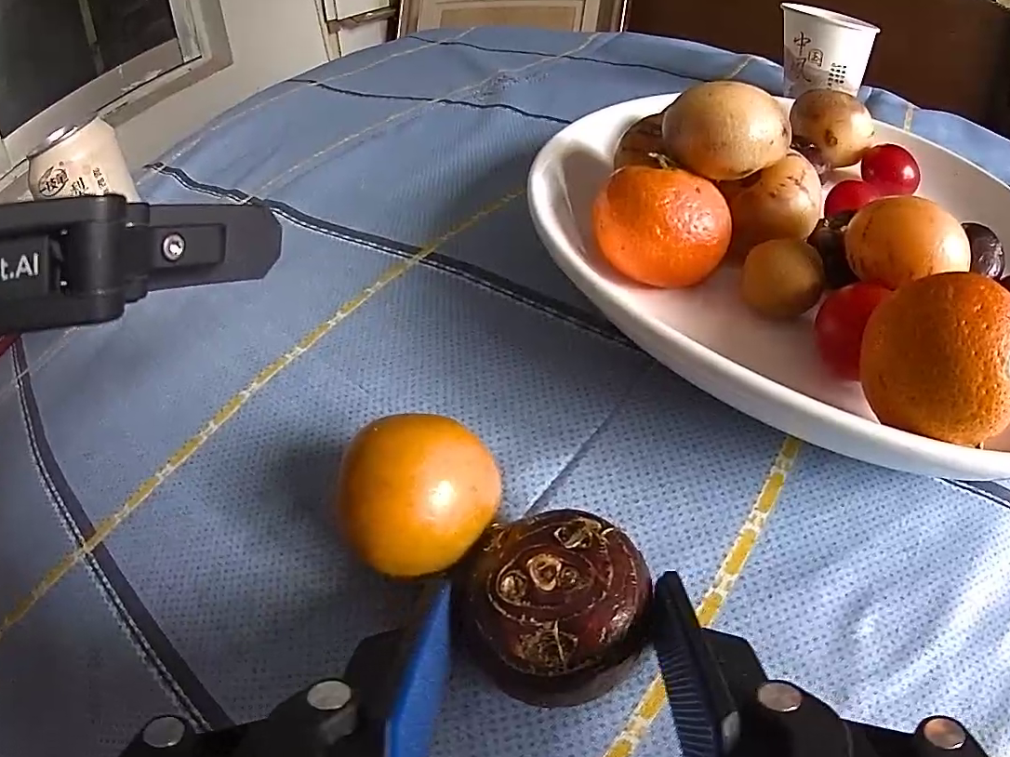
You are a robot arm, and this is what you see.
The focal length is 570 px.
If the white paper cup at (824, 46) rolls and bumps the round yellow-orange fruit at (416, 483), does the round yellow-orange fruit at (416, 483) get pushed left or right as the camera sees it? left
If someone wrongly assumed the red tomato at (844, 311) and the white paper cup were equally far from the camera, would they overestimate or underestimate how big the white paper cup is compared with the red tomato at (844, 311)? underestimate
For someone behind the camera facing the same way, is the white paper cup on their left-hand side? no
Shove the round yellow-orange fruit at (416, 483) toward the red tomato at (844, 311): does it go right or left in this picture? right
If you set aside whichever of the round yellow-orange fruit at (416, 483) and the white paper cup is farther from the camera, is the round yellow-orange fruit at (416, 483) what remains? yes
